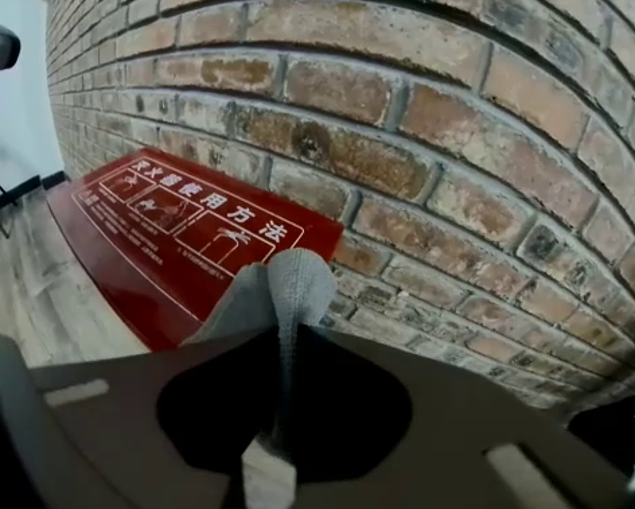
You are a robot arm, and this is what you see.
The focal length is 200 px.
measured depth of the spot at pixel (357, 267):
28 centimetres.
depth difference (the fire extinguisher box @ (179, 226) farther than the grey woven cloth @ (288, 282)):
6 centimetres.
which farther the rough brick wall @ (427, 80) or the spot at pixel (244, 181):
The spot at pixel (244, 181).
the spot at pixel (184, 240) depth:
15 centimetres.
